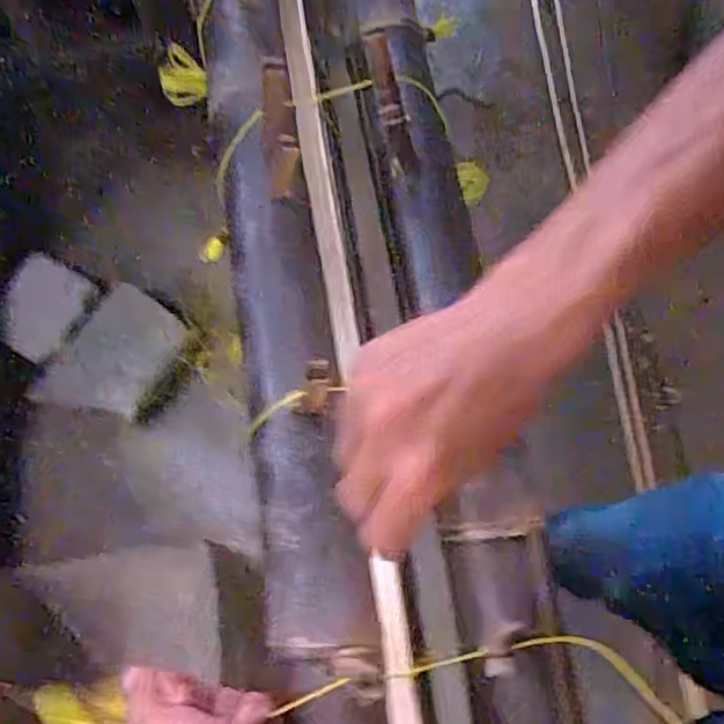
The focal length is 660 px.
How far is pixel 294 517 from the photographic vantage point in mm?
373

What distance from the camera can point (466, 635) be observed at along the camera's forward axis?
0.353m

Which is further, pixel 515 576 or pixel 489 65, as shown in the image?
pixel 489 65

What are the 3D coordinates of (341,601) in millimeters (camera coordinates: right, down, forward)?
(-11, 131, 359)

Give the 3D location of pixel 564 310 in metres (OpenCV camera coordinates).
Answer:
(0.085, -0.021, 0.275)

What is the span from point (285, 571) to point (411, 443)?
15.5 centimetres

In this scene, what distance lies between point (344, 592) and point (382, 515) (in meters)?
0.125

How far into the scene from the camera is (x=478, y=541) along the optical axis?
0.364 meters

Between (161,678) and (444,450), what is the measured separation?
7.87 inches

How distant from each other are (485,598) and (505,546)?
0.099 feet

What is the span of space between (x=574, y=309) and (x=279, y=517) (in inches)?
7.91

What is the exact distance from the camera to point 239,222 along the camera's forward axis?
45.2 centimetres

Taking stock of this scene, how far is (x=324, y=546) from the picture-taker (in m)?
0.370

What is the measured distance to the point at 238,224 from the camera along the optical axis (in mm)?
454

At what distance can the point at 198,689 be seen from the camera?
1.093 feet

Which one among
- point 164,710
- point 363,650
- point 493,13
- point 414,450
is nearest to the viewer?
point 414,450

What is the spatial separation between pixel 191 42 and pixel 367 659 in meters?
0.493

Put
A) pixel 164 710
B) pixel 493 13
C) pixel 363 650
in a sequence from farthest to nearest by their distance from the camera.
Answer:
pixel 493 13 → pixel 363 650 → pixel 164 710

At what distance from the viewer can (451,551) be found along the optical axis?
1.197ft

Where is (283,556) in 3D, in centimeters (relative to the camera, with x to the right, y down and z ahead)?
(-4.4, 10.9, 36.7)

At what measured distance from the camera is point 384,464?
0.254m

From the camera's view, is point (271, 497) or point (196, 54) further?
point (196, 54)
